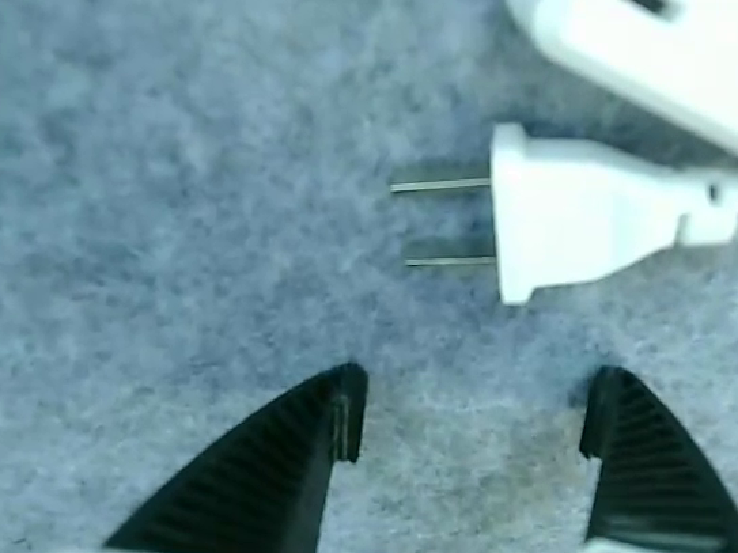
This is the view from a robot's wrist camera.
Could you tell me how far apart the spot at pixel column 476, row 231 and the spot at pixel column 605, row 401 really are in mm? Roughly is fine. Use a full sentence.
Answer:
Taking depth into account, the spot at pixel column 476, row 231 and the spot at pixel column 605, row 401 are 38 millimetres apart.
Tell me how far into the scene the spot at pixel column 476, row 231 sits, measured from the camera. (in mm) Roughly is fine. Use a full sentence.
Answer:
The distance from the camera to the spot at pixel column 476, row 231 comes out to 105 millimetres.
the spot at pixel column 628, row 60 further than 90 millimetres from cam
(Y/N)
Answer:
N
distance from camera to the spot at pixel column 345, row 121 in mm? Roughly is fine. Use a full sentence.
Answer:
The depth of the spot at pixel column 345, row 121 is 95 millimetres.
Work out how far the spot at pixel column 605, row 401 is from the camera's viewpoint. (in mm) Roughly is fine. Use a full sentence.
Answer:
The distance from the camera to the spot at pixel column 605, row 401 is 106 millimetres.
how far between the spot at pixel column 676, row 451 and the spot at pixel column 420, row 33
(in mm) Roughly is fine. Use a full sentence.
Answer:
Measured point to point, the spot at pixel column 676, row 451 and the spot at pixel column 420, row 33 are 75 millimetres apart.
